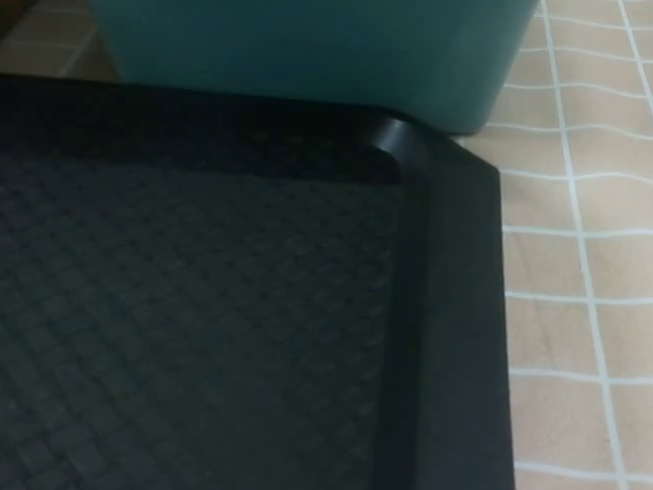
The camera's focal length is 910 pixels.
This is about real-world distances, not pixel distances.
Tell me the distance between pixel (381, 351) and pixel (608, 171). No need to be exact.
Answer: 16cm
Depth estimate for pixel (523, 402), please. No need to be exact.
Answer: 29cm
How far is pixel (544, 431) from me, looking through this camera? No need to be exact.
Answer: 28cm
